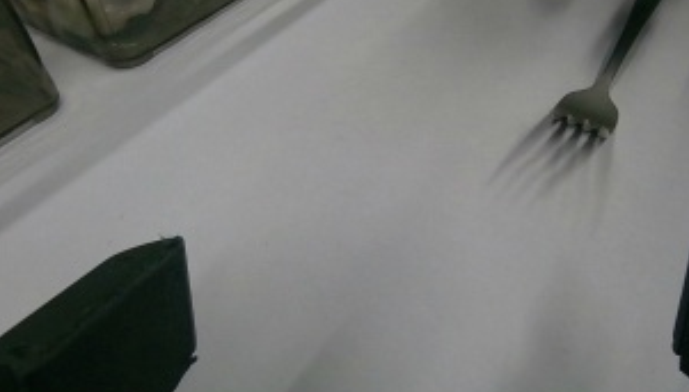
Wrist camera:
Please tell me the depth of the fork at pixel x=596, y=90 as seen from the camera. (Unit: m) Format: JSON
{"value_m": 0.199}
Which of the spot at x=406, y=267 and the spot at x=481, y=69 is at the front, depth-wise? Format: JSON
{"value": "spot at x=406, y=267"}
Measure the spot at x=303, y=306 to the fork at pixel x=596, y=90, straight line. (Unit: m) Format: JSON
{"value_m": 0.150}
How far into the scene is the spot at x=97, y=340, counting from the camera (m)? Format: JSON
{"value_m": 0.064}
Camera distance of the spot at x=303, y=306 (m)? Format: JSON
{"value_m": 0.139}
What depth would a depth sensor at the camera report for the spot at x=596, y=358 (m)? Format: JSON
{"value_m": 0.126}
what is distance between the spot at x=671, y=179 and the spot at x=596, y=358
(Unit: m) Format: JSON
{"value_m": 0.083}
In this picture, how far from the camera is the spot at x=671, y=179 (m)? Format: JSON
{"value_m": 0.169}
